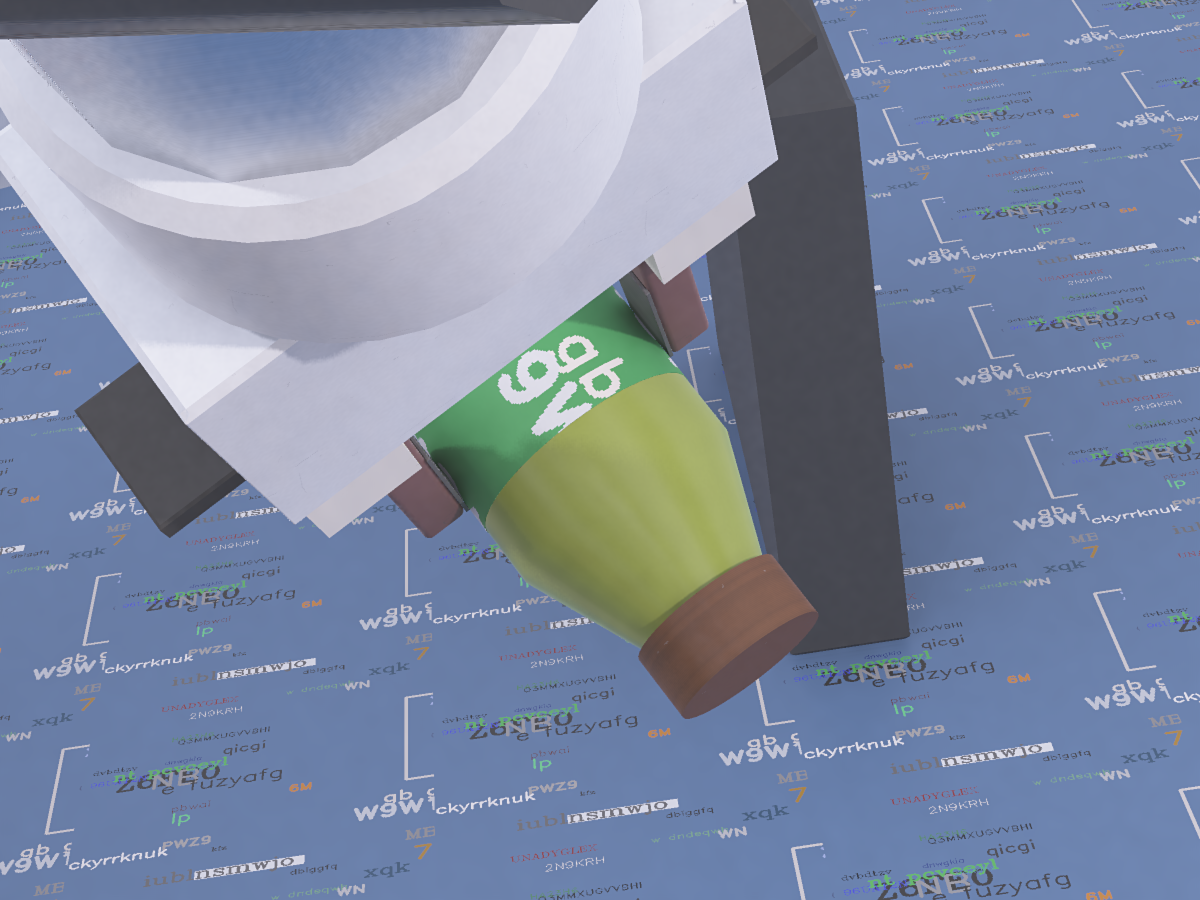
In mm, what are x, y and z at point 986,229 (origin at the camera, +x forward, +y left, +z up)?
(2629, -365, 208)

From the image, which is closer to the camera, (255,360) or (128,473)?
(255,360)

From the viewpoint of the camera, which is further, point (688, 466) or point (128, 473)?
point (688, 466)

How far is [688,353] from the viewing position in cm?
248.1

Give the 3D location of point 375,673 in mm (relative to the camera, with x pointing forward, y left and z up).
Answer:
(2073, 167, -167)

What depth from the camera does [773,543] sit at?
6.596 ft

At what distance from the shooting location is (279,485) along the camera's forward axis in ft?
1.239

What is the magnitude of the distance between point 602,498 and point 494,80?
0.614ft

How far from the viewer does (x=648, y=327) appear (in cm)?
50.2

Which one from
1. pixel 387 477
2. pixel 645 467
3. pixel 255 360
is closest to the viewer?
pixel 255 360

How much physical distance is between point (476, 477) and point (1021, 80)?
254.2 centimetres

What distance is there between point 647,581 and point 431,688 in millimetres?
1577

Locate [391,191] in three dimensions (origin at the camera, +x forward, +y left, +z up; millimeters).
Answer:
(296, 22, 28)

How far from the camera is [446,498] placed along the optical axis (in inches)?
19.21

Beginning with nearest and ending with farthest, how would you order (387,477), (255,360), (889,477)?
(255,360), (387,477), (889,477)

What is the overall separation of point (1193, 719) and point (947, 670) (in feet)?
0.599

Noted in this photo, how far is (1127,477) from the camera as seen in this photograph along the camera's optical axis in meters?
2.176

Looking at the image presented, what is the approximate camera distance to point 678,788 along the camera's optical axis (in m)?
1.887

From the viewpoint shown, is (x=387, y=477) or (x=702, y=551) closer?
(x=387, y=477)

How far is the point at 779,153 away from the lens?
6.010 feet

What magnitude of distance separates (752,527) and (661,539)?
21 millimetres

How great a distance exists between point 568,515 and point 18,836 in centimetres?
154.4

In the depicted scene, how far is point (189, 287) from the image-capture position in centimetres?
32.7
